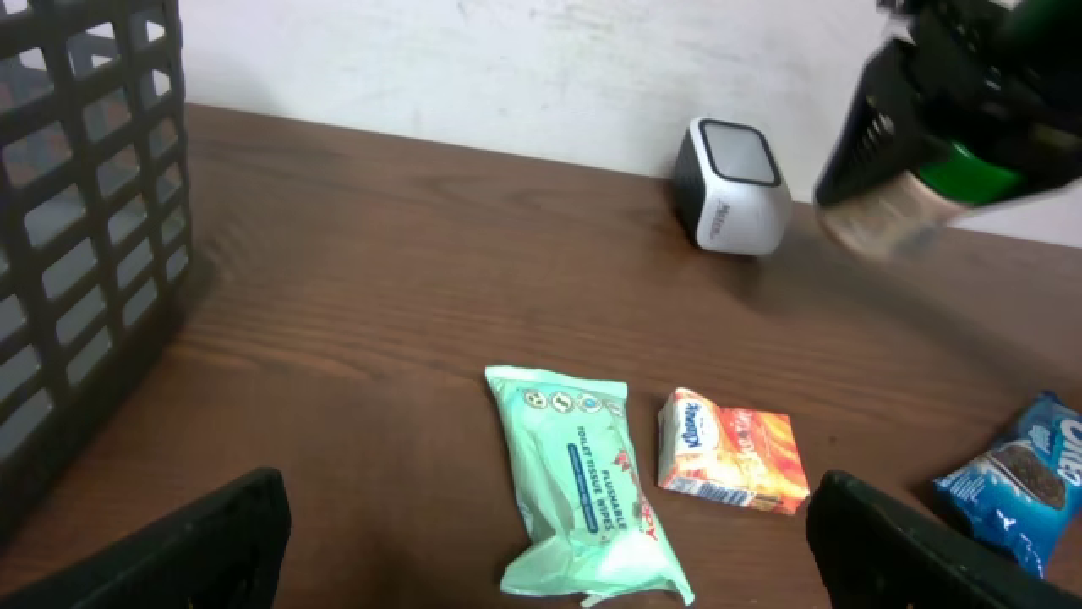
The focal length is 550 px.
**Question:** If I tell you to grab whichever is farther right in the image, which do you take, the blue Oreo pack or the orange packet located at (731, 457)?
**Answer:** The blue Oreo pack

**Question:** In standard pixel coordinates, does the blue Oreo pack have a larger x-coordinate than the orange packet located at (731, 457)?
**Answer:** Yes

